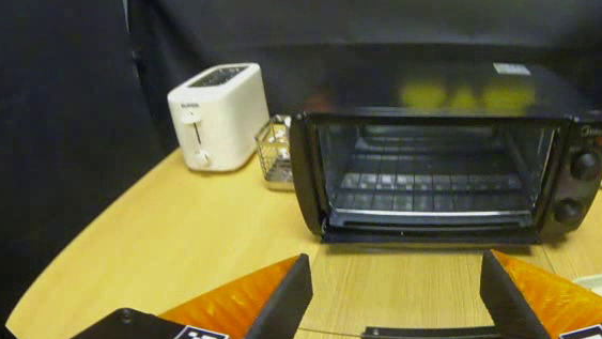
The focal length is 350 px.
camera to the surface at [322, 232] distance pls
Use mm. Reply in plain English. The camera is separated from the surface at [322, 232] by 390 millimeters.
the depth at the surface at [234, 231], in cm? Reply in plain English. The distance between the lens and the surface at [234, 231] is 44.9 centimeters.
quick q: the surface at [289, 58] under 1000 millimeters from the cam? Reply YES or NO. YES
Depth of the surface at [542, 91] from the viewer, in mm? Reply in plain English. Seen from the camera, the surface at [542, 91] lies at a depth of 289 millimeters.
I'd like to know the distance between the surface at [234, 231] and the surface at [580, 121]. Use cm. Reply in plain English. The distance separating the surface at [234, 231] and the surface at [580, 121] is roughly 42.7 centimeters.
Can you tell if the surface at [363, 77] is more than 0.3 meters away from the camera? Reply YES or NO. YES
